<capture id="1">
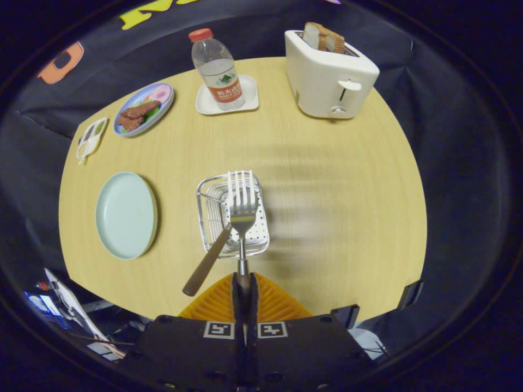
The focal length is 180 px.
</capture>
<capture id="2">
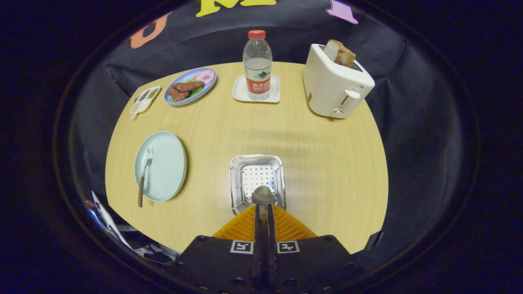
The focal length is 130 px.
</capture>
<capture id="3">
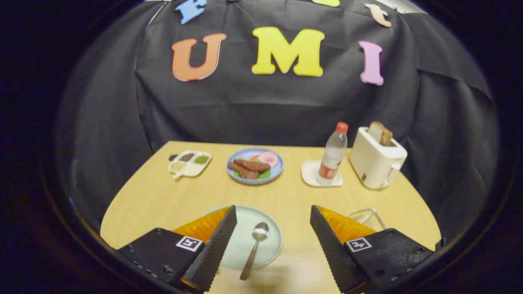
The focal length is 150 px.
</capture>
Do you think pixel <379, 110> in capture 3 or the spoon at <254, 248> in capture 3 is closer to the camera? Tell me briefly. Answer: The spoon at <254, 248> in capture 3 sits closer.
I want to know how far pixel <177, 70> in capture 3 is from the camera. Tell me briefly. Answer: I'd estimate 627 millimeters.
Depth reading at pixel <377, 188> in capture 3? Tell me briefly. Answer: Its depth is about 377 millimeters.
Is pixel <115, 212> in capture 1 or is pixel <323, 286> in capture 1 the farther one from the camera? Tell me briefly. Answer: Pixel <115, 212> in capture 1 is deeper.
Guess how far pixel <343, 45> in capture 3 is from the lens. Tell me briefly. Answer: Around 493 millimeters.
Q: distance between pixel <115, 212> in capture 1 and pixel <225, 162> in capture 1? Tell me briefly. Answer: I'd say 294 millimeters.
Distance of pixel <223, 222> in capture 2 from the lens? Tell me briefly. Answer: Somewhere near 235 millimeters.
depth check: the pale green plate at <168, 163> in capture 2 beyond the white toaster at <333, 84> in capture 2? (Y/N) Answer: Y
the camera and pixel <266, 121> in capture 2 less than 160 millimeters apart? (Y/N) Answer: N
